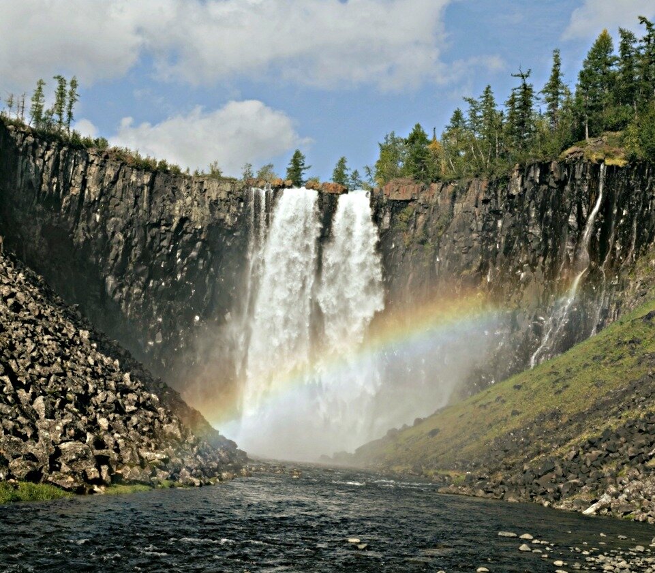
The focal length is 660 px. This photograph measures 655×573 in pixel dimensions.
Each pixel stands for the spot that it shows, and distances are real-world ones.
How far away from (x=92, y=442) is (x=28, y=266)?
44.4 meters

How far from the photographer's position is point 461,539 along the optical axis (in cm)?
2680

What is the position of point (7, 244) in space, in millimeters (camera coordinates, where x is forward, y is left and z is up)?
(67750, 33108, 4367)

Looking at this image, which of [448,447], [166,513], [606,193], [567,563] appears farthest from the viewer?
[606,193]

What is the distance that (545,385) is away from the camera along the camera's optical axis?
195ft

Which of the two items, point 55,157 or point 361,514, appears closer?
point 361,514

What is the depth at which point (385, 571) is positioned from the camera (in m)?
21.0

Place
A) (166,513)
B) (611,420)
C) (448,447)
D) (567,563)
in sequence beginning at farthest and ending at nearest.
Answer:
(448,447), (611,420), (166,513), (567,563)

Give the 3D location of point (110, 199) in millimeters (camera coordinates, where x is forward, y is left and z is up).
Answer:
(79812, 26389, 10539)

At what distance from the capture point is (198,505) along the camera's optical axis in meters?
32.2

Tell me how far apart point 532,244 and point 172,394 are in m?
44.7

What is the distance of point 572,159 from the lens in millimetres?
73750

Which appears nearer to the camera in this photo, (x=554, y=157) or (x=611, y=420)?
(x=611, y=420)

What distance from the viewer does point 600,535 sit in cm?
2767

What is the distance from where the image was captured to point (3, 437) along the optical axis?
3027 cm

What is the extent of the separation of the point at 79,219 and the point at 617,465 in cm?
6359

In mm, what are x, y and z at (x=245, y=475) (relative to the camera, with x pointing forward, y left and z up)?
(47250, 5944, -13658)

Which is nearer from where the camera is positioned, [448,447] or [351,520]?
[351,520]

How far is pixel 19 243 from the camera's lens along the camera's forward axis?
71500 mm

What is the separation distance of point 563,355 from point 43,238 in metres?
57.5

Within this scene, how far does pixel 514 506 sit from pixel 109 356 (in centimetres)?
3072

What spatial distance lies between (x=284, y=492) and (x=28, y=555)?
836 inches

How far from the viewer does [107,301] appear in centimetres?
7950
